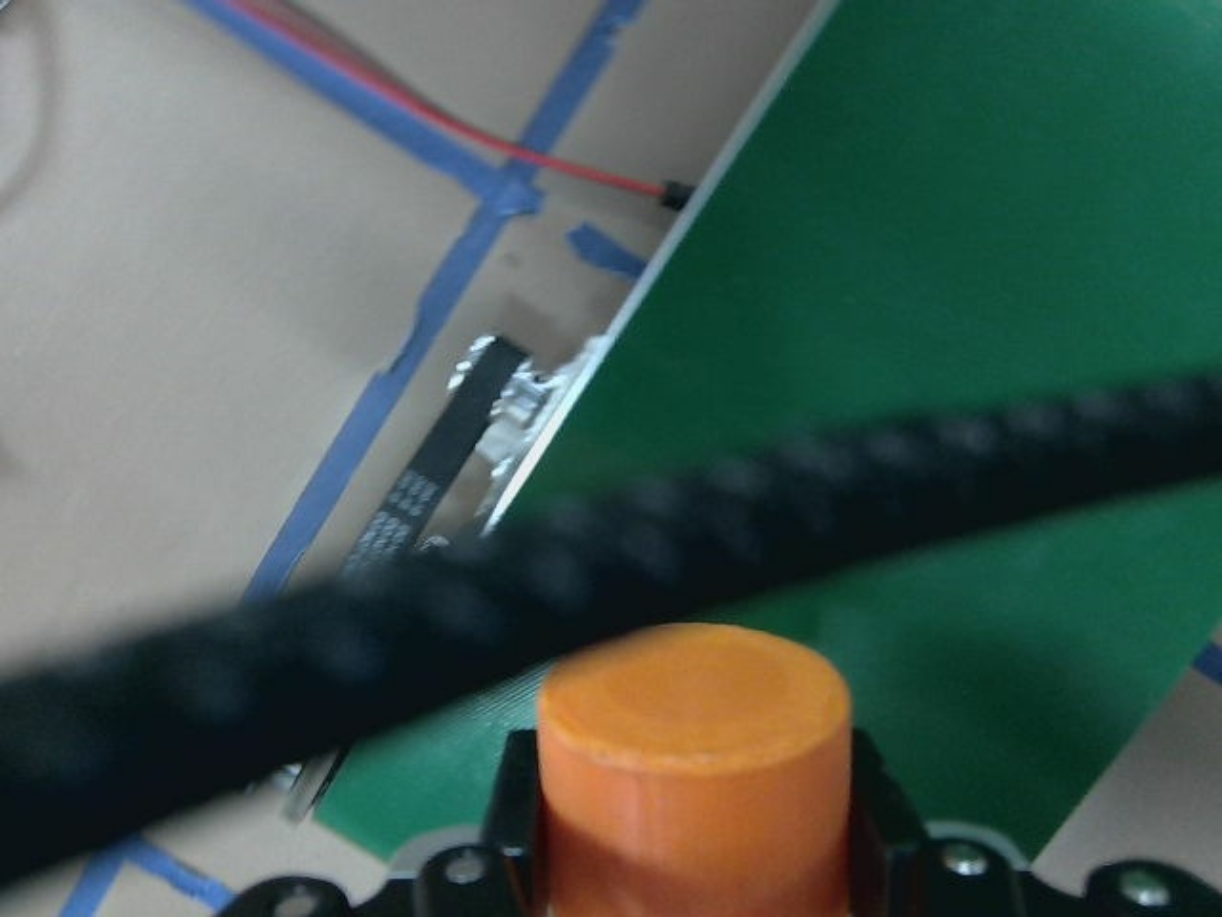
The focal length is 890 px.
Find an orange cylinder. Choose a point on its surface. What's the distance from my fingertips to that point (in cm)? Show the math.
Where the fingertips would meet: pixel (685, 779), depth ≈ 16.0 cm
Orange cylinder: pixel (694, 740), depth ≈ 11.6 cm
Forward = object depth − fingertip depth = 11.6 − 16.0 = -4.4 cm
Right of the fingertips ≈ -0.2 cm
Down from the fingertips ≈ -2.1 cm
Total distance = √(forward² + right² + down²) = √((-4.4)² + (-0.2)² + (-2.1)²) = 4.9 cm
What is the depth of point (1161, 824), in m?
0.282
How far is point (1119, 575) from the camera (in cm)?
19.6
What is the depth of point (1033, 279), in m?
0.187
